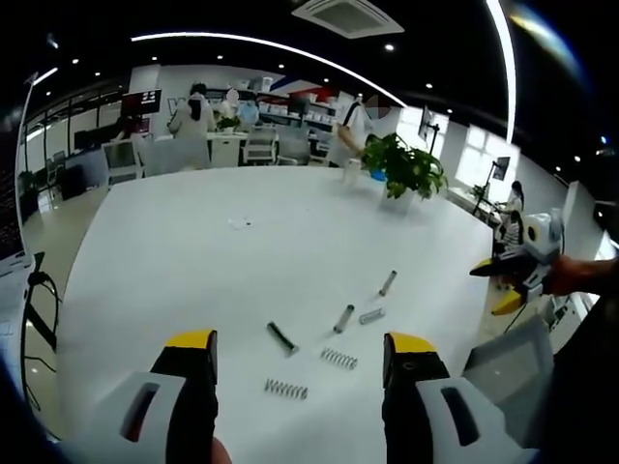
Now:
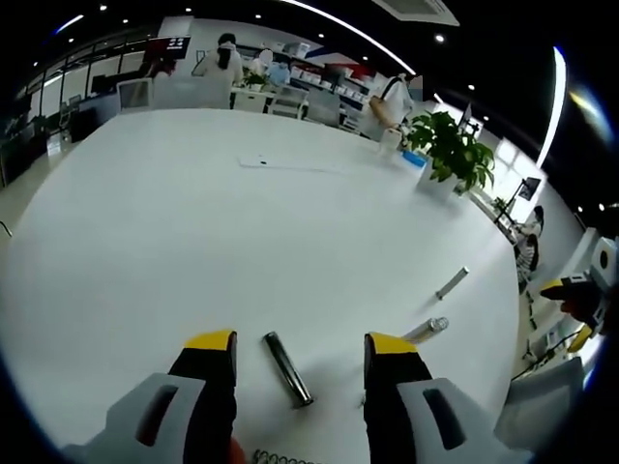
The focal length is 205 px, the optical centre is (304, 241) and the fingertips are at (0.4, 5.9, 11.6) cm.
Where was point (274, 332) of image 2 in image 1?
[272, 321]
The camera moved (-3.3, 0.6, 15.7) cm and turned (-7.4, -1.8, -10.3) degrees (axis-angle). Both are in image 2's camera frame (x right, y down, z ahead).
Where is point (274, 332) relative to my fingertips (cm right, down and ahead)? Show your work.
In image 1: (272, 321)
Lens distortion: too large to triangulate
Depth by eye ≈ 13.9 cm
Right of the camera ≈ -2.2 cm
Down from the camera ≈ 6.7 cm
From the fingertips = (right, down, depth) − fingertips = (-2.2, 6.7, 13.9) − (0.4, 5.9, 11.6) = (-2.6, 0.8, 2.3) cm
Between the fingers? no
